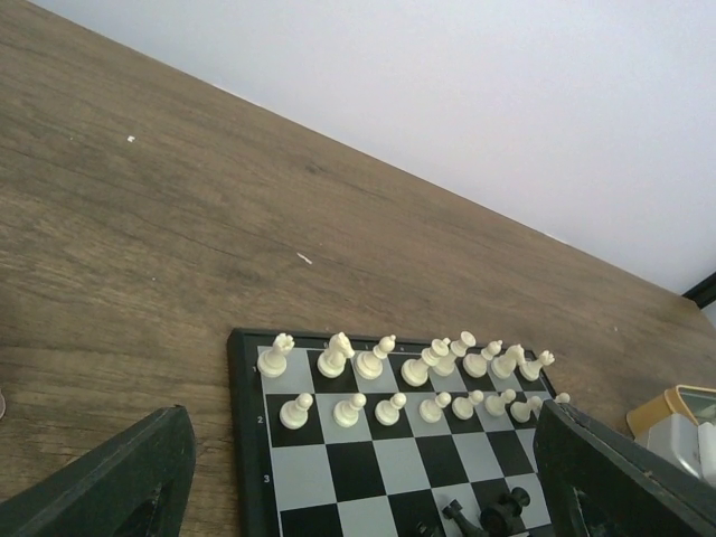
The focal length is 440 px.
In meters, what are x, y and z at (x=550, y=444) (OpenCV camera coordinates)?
(0.038, 0.035, 0.087)

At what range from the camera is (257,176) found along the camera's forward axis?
0.426 metres

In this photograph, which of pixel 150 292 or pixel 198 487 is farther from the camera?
pixel 150 292

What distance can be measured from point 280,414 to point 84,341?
0.381 ft

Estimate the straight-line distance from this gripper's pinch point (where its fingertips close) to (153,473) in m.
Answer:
0.042

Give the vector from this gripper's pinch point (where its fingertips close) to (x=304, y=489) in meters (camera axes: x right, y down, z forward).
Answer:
(-0.031, 0.078, 0.132)

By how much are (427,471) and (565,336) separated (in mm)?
295

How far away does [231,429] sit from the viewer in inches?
9.73

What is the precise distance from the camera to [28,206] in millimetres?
283

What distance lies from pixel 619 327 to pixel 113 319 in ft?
1.888

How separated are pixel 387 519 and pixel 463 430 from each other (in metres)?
0.092

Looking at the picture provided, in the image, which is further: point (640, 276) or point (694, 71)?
point (640, 276)

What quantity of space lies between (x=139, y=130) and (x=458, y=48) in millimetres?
366

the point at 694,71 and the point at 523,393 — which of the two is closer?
the point at 523,393

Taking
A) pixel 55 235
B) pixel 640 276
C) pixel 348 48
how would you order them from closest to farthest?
pixel 55 235, pixel 348 48, pixel 640 276

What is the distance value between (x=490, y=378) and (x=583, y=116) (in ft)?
1.369

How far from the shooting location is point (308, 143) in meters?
0.517

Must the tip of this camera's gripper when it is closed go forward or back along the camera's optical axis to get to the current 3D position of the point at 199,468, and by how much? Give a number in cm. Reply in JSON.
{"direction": "forward", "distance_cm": 13.1}

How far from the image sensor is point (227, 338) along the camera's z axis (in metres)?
0.286

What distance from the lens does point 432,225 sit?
52.1 cm

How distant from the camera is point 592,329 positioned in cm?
53.1

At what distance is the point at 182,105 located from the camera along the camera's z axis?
448 millimetres

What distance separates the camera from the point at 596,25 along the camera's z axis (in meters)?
0.504

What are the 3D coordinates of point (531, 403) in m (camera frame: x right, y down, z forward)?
(0.131, 0.102, 0.338)

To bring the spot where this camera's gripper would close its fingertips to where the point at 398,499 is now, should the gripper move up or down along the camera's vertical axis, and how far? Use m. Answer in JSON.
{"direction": "down", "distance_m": 0.094}

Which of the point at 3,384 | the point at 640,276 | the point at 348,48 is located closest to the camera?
the point at 3,384

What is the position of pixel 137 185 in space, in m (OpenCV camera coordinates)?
(-0.177, -0.069, 0.342)
